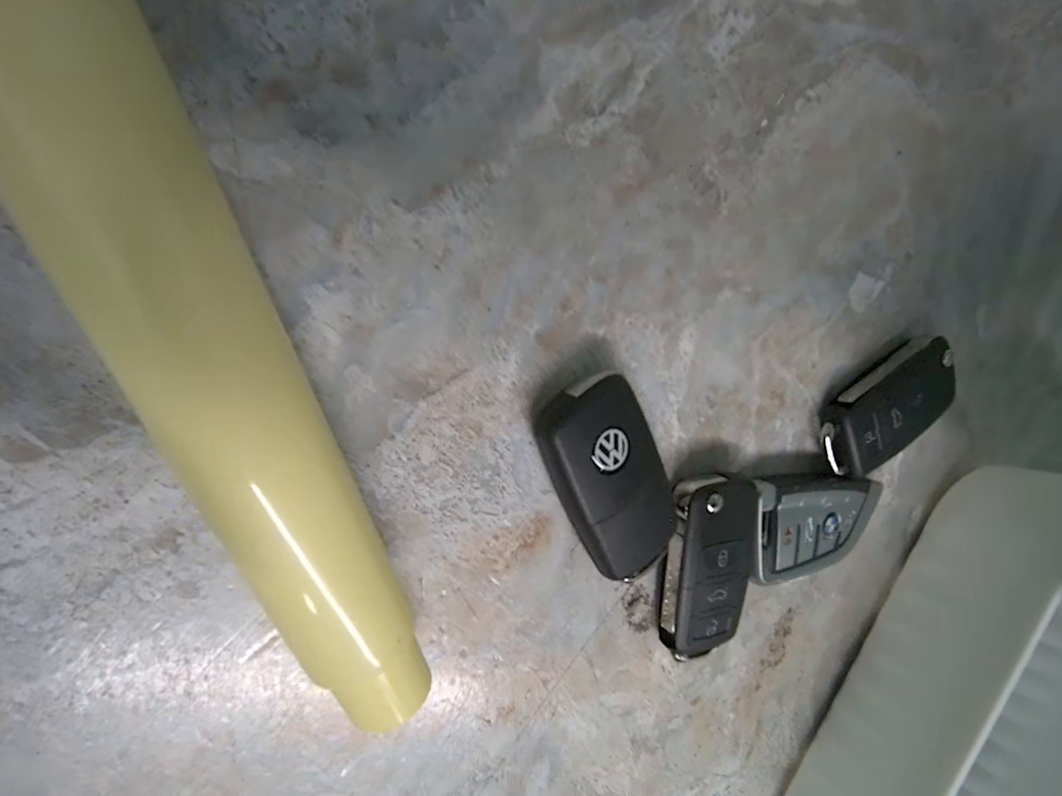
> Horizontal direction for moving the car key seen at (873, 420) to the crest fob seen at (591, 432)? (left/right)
left
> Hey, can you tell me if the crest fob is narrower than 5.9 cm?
Yes.
